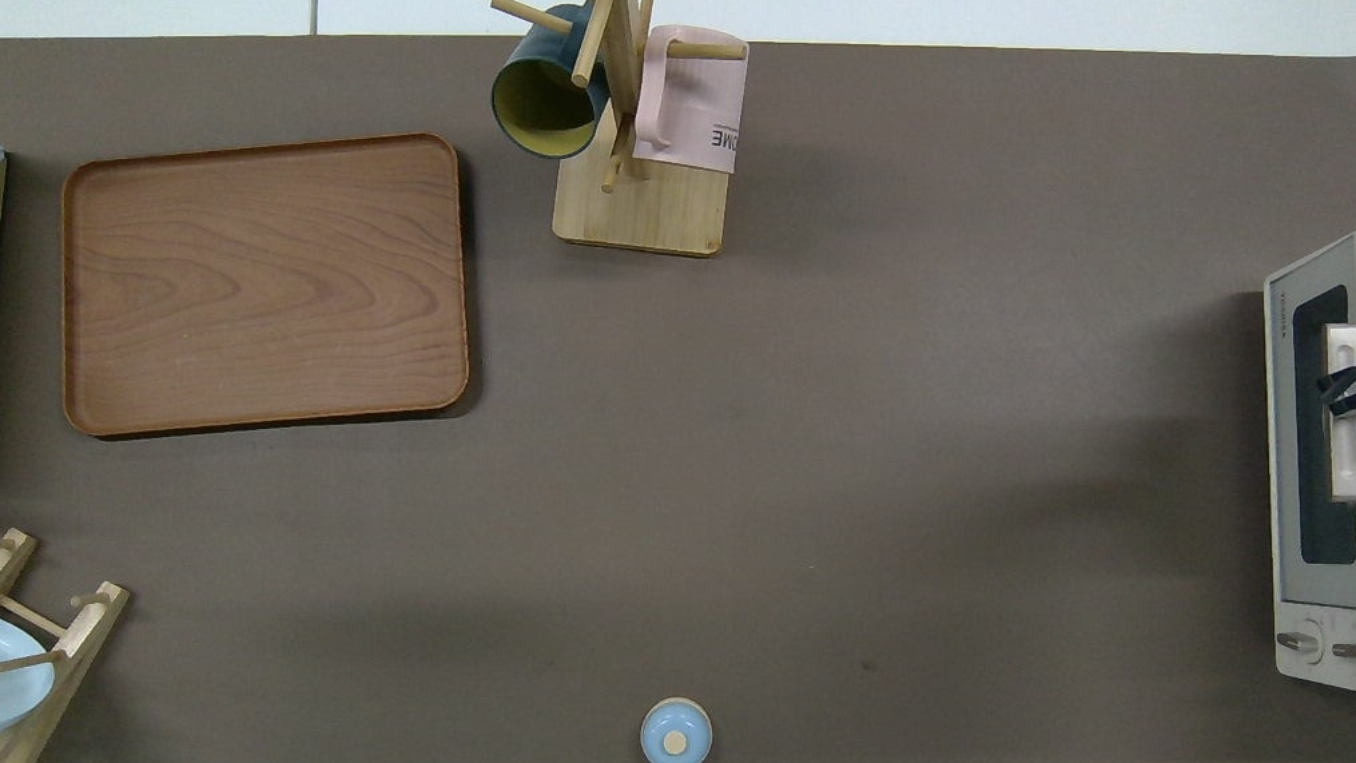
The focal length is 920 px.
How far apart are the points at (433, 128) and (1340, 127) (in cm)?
87.2
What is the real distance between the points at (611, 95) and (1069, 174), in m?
0.461
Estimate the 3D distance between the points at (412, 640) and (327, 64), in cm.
55.6
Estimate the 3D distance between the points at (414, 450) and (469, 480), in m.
0.058
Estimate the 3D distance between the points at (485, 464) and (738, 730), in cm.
33.8
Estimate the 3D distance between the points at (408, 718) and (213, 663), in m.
0.182
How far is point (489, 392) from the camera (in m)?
0.856
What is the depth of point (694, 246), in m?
0.863
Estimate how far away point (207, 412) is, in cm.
84.7
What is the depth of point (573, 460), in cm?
85.1
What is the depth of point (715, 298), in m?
0.872
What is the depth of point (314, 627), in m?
0.836
